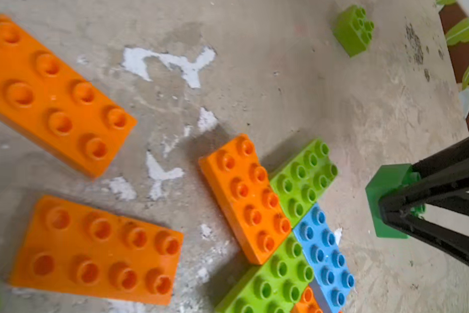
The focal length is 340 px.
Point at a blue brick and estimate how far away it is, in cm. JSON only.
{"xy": [331, 285], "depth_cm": 22.0}
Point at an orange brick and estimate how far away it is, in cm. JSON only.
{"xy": [2, 68], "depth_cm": 12.8}
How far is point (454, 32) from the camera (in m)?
0.64
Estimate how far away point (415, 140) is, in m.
0.41
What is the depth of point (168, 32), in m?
0.20
